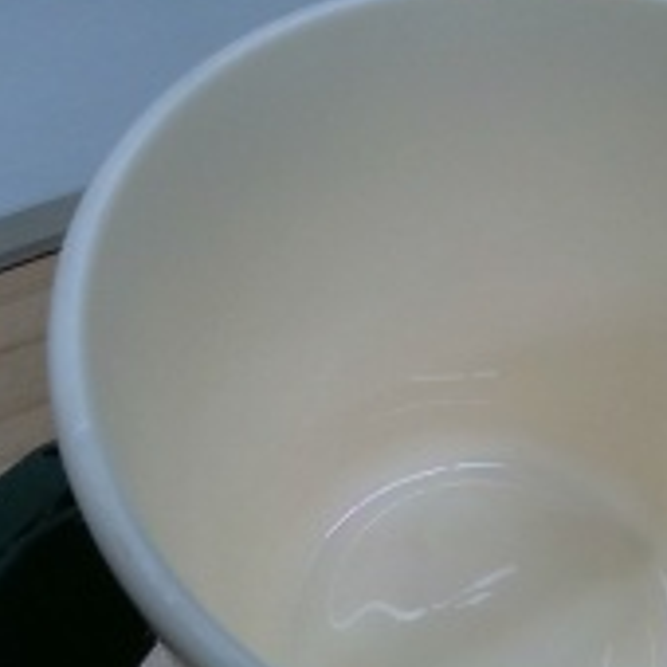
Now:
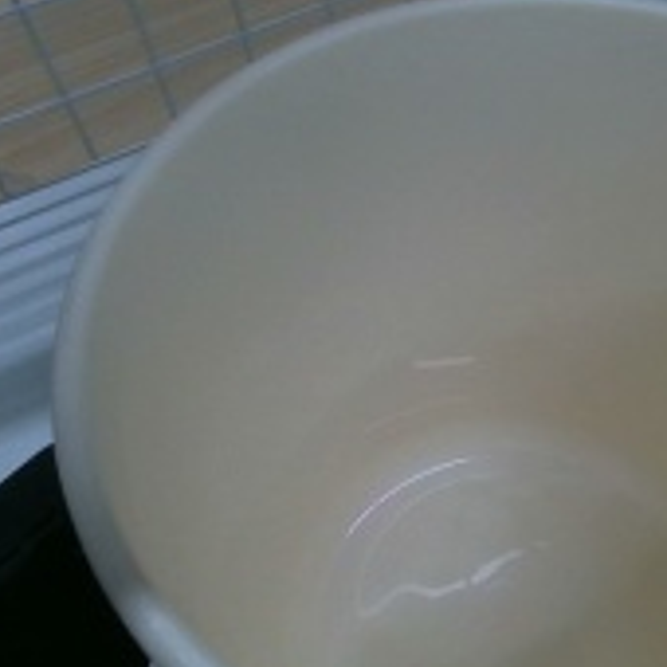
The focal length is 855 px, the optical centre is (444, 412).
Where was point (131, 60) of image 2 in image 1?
out of view
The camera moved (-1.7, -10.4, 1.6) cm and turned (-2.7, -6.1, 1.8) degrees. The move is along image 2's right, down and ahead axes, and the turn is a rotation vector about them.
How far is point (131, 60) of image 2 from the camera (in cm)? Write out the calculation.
Match in image 1: out of view, so can't triangulate
Depth by eye ≈ 27.8 cm
